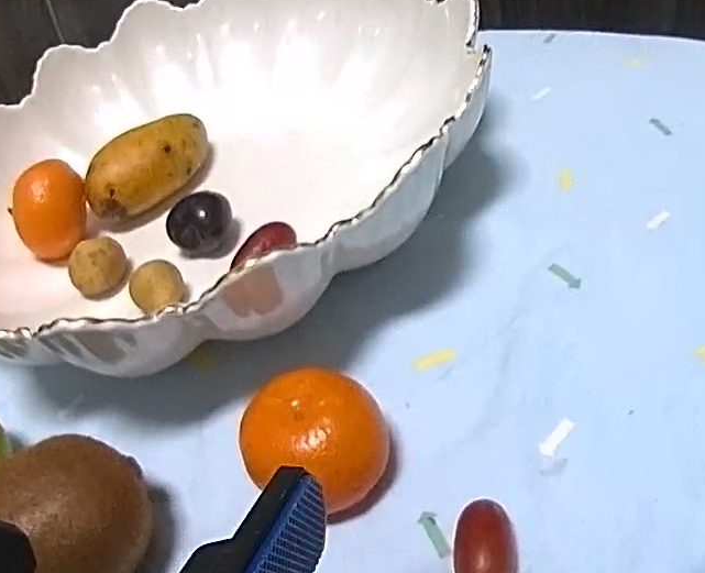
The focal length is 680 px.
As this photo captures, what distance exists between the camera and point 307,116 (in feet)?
1.20

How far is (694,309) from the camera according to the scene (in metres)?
0.22

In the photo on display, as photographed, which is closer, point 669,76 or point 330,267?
point 330,267

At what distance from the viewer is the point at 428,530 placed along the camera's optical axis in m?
0.19

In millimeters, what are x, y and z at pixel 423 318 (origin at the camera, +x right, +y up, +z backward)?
(26, -12, -250)

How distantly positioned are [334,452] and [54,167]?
0.683ft

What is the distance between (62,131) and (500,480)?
0.31 m

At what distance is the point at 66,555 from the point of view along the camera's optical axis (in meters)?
0.17

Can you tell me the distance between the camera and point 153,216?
0.33m

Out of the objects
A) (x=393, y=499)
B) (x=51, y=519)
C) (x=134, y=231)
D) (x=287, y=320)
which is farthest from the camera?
(x=134, y=231)

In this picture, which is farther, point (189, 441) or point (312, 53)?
point (312, 53)

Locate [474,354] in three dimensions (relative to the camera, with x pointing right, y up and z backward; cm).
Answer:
(4.2, -2.4, -23.2)

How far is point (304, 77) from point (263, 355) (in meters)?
0.19

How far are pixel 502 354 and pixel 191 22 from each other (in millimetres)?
288

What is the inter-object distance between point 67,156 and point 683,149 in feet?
1.08

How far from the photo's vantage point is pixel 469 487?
0.20 metres

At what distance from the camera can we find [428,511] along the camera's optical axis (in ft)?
0.64

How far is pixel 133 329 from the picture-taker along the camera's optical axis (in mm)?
199

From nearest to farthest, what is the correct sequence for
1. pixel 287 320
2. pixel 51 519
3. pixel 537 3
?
pixel 51 519
pixel 287 320
pixel 537 3

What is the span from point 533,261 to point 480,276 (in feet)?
0.07

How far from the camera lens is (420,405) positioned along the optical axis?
223 millimetres

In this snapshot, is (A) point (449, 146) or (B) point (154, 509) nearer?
(B) point (154, 509)

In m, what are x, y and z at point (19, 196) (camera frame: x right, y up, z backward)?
(-0.163, 0.042, -0.298)
